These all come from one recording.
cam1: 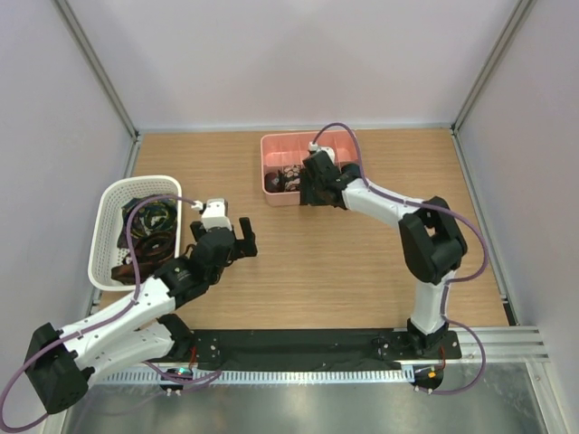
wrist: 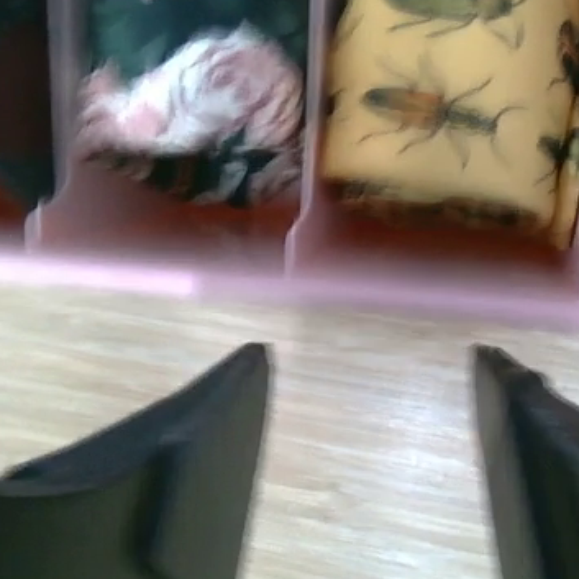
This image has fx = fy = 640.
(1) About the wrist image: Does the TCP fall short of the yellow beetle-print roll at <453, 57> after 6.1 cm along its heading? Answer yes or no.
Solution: No.
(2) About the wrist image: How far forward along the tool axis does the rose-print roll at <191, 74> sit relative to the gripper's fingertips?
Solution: 3.1 cm.
